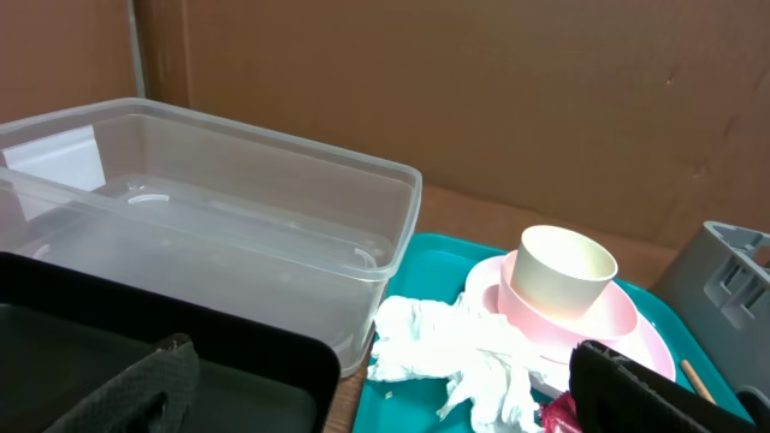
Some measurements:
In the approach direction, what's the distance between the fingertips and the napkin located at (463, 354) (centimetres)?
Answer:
13.0 centimetres
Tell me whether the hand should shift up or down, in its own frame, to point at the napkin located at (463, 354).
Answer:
down
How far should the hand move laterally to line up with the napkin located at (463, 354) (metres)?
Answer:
0.054 metres right
